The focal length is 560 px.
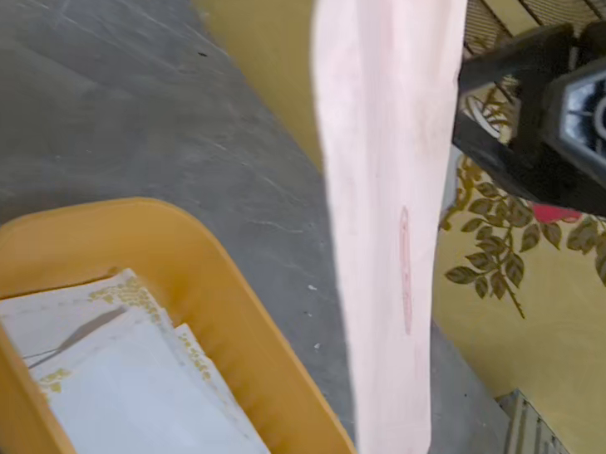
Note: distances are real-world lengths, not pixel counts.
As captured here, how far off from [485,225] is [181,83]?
414mm

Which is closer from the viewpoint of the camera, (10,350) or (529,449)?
(10,350)

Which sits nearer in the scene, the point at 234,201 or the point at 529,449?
the point at 234,201

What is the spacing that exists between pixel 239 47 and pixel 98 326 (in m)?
0.551

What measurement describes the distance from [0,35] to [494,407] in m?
0.631

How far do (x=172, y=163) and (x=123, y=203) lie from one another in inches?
6.88

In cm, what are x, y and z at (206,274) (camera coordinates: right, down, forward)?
(-6.4, 3.0, 39.6)

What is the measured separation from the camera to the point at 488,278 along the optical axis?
28.88 inches

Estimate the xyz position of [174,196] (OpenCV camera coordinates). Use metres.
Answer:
(-0.110, -0.026, 0.504)

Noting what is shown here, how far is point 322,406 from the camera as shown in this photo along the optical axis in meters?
0.369

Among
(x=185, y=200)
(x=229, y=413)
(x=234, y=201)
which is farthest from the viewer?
(x=234, y=201)

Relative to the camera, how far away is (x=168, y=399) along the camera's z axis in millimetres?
351

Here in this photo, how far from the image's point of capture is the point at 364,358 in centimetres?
6.5

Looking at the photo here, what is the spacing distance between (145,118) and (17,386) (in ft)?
1.086

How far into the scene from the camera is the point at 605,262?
66.5 centimetres

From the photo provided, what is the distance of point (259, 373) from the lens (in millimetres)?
386

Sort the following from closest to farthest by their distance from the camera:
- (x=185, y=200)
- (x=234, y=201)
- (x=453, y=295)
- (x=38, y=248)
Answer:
(x=38, y=248), (x=185, y=200), (x=234, y=201), (x=453, y=295)

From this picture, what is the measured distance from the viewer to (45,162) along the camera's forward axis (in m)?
0.429

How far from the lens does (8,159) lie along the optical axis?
0.409 metres

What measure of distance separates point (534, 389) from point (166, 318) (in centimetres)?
55.8

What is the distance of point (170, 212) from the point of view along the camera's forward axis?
0.387 m

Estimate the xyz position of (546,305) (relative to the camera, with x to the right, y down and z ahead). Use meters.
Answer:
(0.325, 0.097, 0.708)

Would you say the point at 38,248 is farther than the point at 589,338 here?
No
